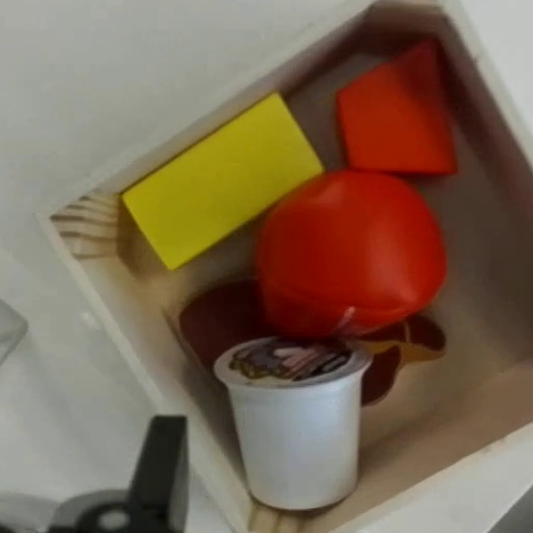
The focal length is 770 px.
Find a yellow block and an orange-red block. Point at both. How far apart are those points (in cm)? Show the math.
Yellow block: pixel (222, 180), depth ≈ 24.2 cm
Orange-red block: pixel (397, 110), depth ≈ 22.5 cm
Difference across the image ≈ 5.5 cm
Depth difference = 24.2 - 22.5 = 1.7 cm
Total distance = √(difference across the image² + depth difference²) = √(5.5² + 1.7²) = 5.8 cm
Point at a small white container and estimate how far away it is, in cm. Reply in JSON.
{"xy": [300, 438], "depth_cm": 23.0}
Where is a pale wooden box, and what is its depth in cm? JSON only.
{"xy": [497, 412], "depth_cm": 24.4}
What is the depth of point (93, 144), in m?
0.274
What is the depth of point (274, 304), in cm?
23.8
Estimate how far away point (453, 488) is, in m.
0.286
